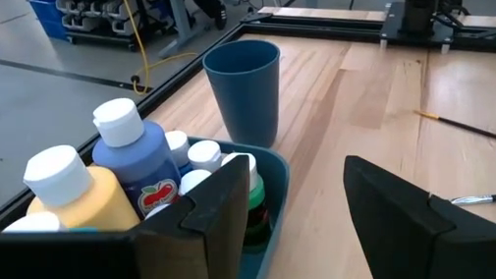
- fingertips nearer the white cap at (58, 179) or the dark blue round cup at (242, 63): white cap
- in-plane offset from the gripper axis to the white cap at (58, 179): left 11.9 cm / down 3.1 cm
